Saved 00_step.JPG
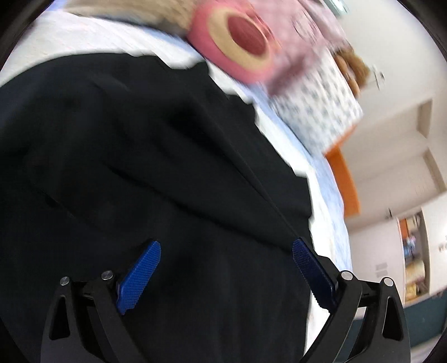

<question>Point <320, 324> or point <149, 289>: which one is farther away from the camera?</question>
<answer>Point <320, 324></answer>
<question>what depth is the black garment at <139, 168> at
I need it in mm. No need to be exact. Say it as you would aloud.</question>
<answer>One hundred forty-one millimetres</answer>
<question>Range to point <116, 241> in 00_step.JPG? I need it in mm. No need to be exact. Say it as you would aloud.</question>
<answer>One hundred nine millimetres</answer>
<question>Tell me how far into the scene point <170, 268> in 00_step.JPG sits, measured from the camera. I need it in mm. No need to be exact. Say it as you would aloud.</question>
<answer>One hundred thirty-two millimetres</answer>
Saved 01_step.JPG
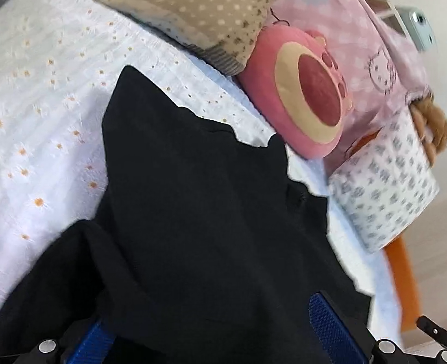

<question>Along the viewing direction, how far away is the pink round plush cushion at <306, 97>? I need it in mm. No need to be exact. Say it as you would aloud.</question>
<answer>Four hundred eighty millimetres</answer>
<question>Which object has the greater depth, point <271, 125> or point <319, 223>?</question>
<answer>Point <271, 125></answer>
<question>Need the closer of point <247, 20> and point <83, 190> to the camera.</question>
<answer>Point <83, 190></answer>
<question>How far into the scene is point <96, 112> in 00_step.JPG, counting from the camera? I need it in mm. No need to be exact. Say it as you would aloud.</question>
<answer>One hundred thirteen millimetres</answer>
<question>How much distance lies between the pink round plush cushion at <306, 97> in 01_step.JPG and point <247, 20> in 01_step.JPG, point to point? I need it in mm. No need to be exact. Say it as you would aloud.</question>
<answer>One hundred ninety-five millimetres</answer>
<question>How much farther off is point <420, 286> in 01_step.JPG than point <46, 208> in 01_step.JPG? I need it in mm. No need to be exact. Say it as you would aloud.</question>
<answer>One thousand six hundred fifty-three millimetres</answer>
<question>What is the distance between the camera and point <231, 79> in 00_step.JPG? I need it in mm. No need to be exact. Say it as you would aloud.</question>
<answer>Four hundred thirty-four millimetres</answer>
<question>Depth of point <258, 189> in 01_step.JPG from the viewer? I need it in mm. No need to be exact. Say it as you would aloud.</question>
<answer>Two hundred seventy-five millimetres</answer>
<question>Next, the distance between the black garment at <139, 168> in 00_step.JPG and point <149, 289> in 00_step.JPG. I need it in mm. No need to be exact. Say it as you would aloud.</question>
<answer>One hundred six millimetres</answer>
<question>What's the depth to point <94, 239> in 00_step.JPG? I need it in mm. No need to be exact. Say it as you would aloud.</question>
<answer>Ninety-eight millimetres</answer>
